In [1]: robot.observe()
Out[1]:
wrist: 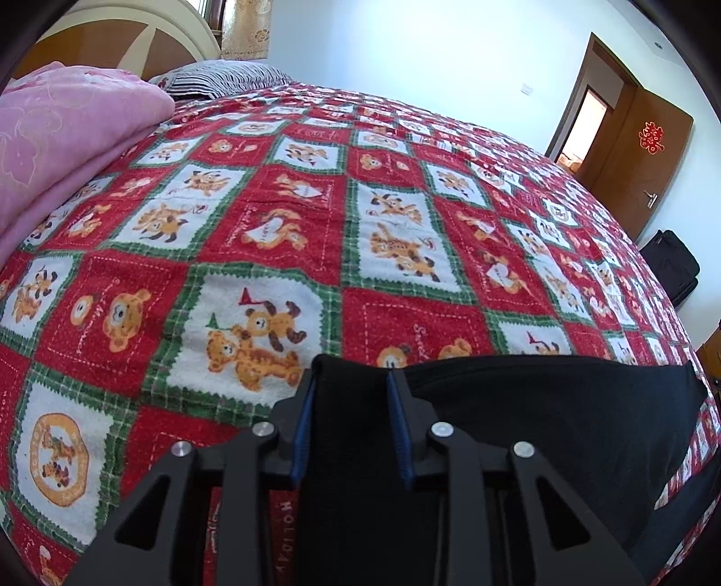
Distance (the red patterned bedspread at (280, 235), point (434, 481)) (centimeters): 17.1
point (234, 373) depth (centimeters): 11.4
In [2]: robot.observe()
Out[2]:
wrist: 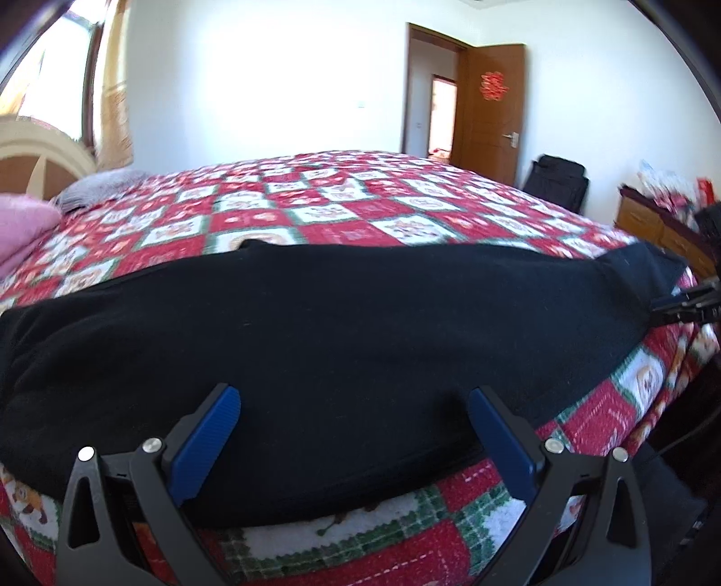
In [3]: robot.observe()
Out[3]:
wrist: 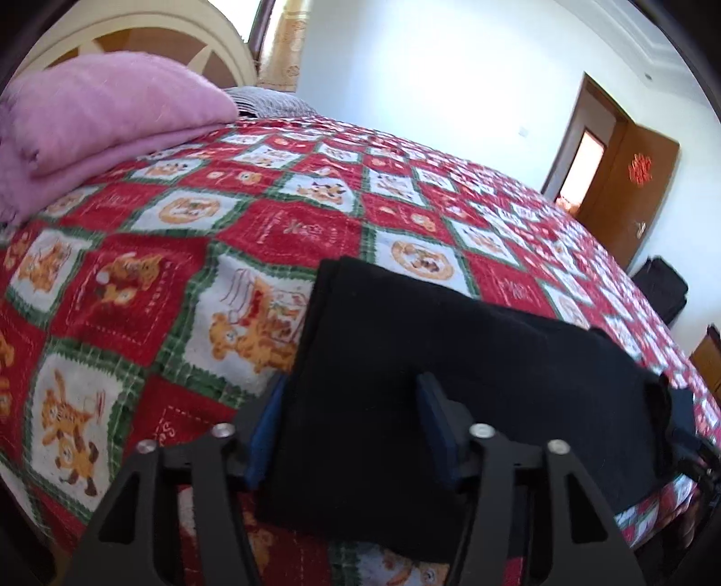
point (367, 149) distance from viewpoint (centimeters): 53.8
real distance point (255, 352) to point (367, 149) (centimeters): 56.2
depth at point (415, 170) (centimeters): 49.0
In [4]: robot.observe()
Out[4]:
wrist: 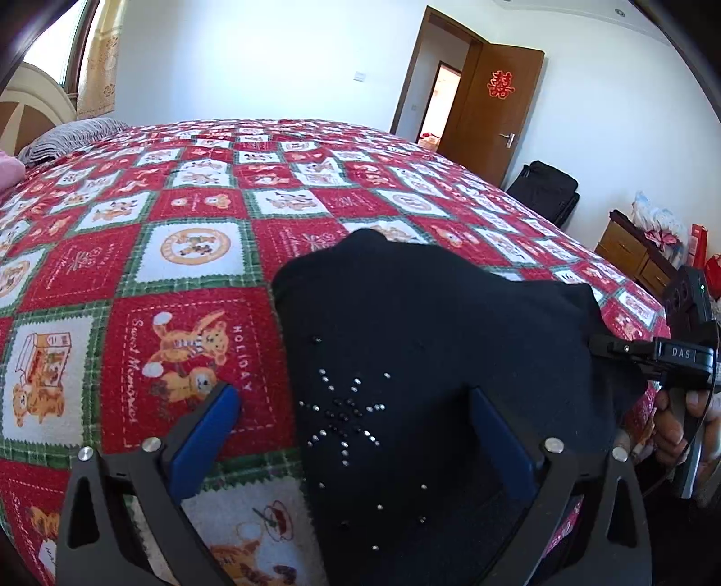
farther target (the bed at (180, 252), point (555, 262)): point (555, 262)
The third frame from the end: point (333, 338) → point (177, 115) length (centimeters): 247.8
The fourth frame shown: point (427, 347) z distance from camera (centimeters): 12.2
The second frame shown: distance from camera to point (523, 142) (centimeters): 188.9
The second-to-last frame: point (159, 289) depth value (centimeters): 12.7
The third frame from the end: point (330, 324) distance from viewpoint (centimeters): 13.9
